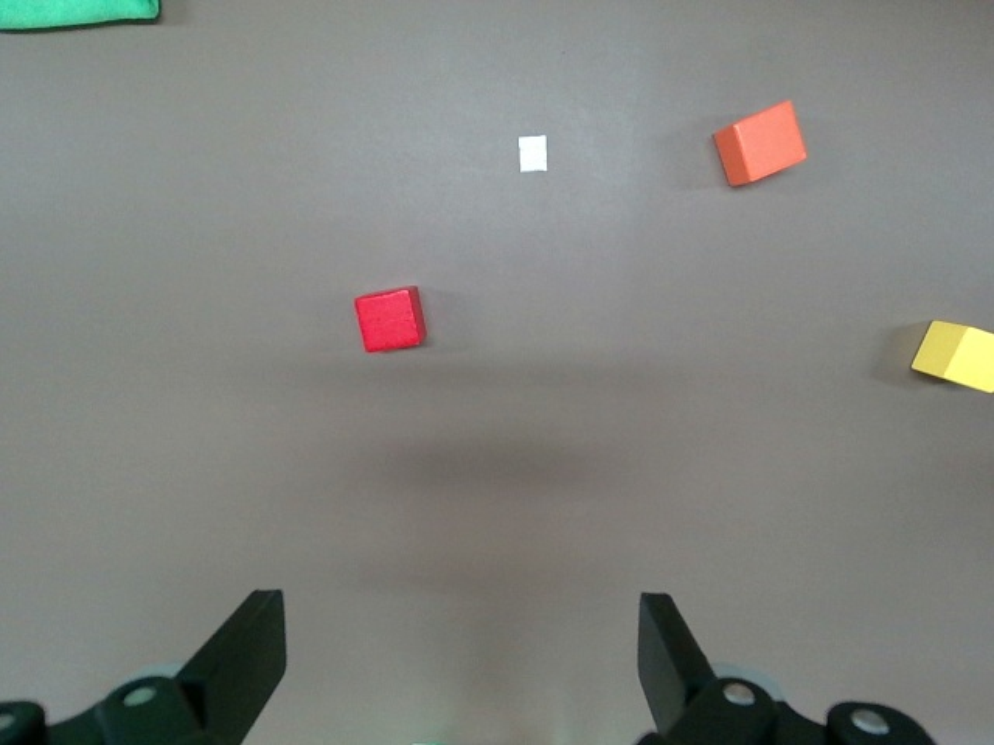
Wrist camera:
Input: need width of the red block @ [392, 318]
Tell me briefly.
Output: That'd be about 5.6 cm.
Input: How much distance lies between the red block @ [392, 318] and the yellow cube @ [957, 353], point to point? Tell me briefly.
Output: About 49.5 cm, straight-line.
